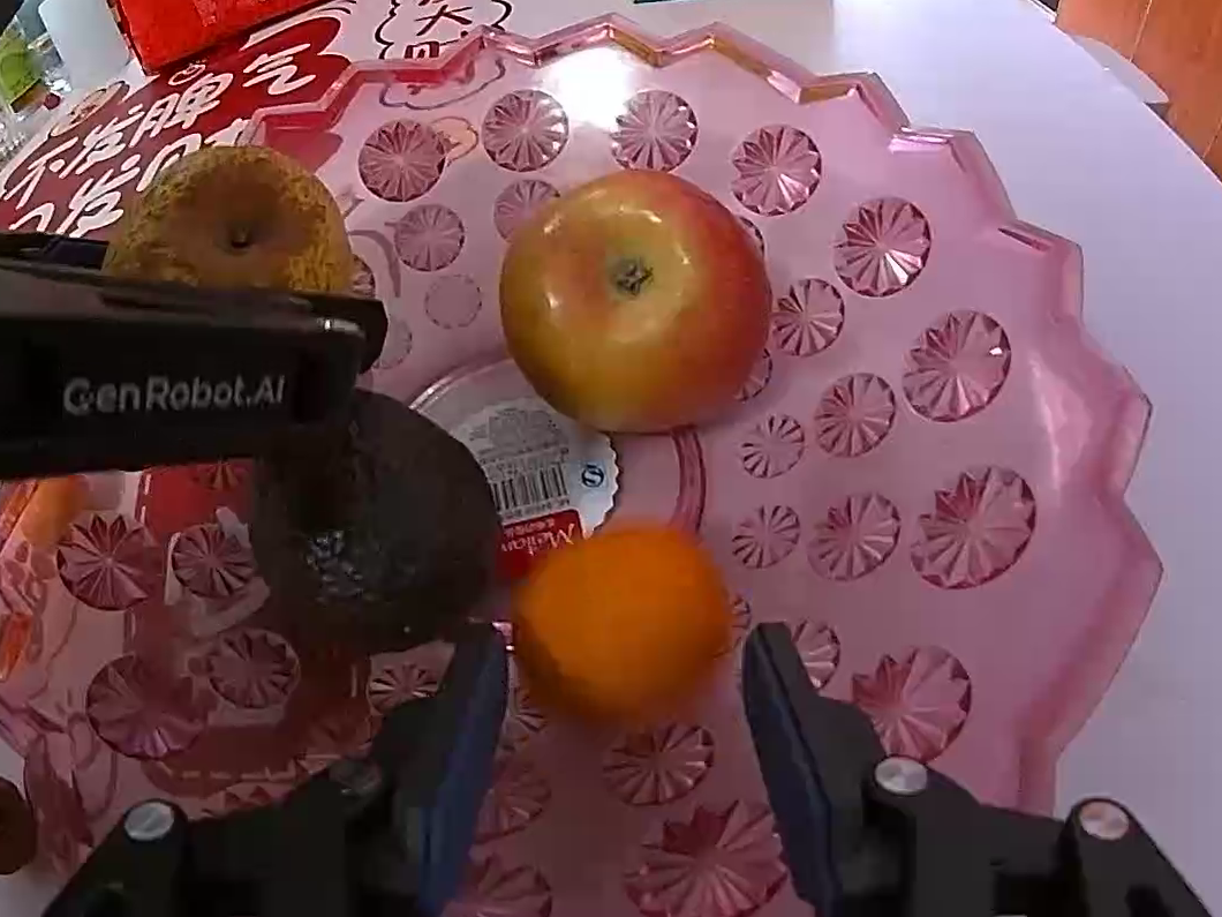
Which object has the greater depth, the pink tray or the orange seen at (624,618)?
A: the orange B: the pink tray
B
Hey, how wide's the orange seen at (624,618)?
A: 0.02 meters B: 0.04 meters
B
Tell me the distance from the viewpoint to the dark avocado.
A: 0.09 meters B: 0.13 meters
B
